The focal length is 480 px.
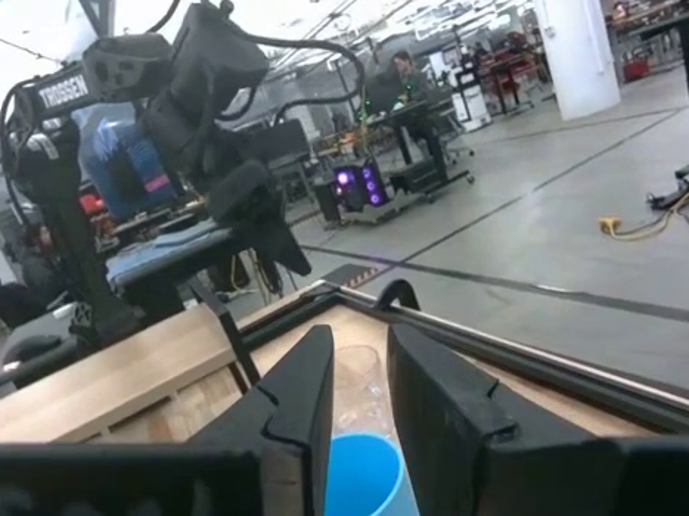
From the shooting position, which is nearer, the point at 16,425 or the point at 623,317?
the point at 16,425

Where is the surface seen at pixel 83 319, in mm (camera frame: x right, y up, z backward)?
(-375, -88, -660)

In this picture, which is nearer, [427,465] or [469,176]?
[427,465]

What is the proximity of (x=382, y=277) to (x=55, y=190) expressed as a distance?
284.2cm

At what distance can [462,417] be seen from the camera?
72 millimetres

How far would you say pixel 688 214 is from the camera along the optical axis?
263.3 cm

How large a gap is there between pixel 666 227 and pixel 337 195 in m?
3.110

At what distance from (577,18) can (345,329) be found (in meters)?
5.499

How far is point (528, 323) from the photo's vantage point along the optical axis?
220.2 centimetres

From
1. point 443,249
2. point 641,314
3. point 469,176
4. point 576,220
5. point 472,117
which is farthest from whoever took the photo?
point 472,117

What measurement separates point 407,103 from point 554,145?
5.160 ft

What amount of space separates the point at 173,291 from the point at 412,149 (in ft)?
14.478

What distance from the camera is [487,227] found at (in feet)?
11.582

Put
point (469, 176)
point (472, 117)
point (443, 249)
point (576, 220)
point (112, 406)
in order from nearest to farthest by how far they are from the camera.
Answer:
point (112, 406)
point (576, 220)
point (443, 249)
point (469, 176)
point (472, 117)

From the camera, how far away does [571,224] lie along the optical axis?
120.21 inches

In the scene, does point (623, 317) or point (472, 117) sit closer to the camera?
point (623, 317)

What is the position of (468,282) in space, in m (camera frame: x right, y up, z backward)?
(0.709, -0.140, -2.812)

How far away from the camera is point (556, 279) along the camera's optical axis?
98.07 inches

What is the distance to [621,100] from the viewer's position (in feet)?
17.911

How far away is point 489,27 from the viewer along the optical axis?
5477 mm

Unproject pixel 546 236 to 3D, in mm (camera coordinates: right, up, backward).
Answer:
(1238, 132, -3024)

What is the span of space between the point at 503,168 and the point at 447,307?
2.749 meters

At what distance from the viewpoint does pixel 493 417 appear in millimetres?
67
